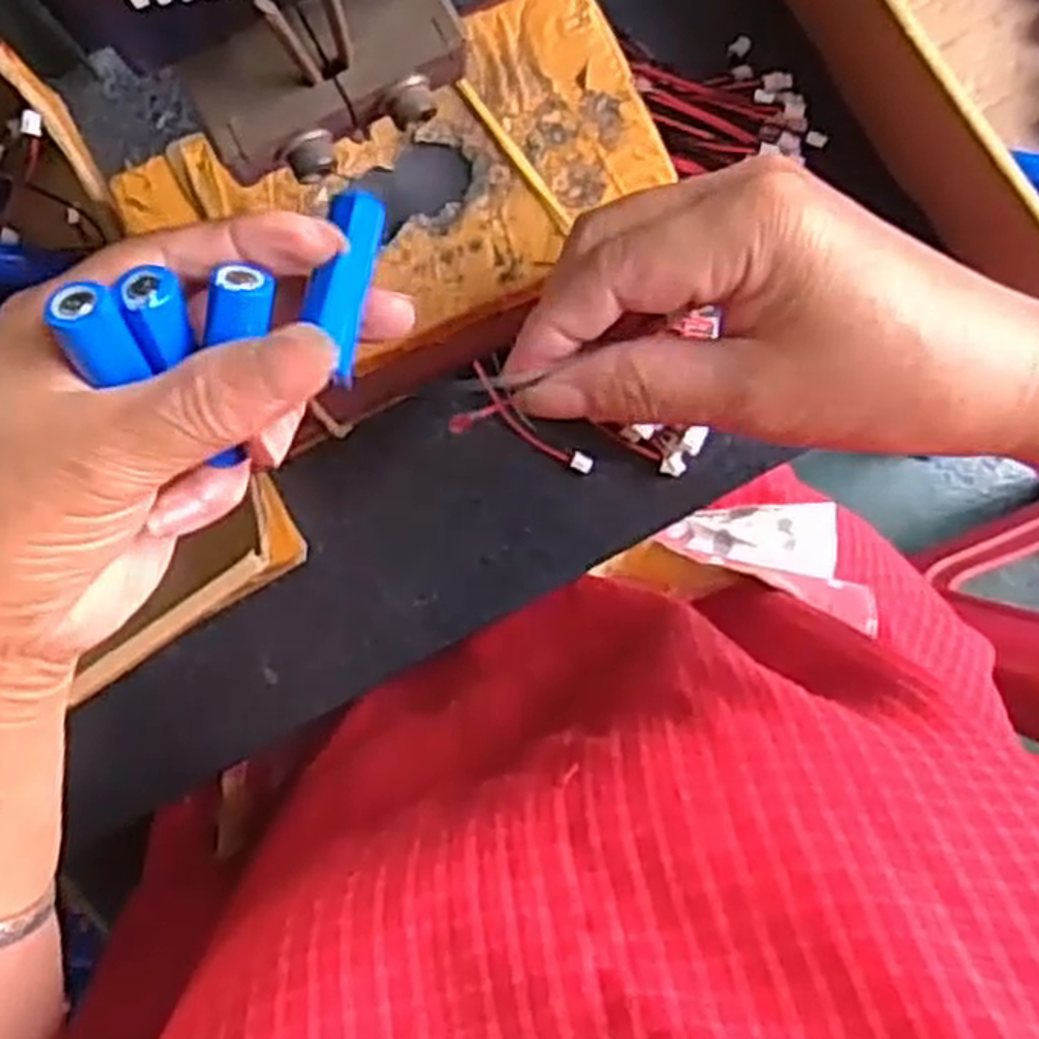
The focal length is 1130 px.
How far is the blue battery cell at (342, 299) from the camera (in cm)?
26.6
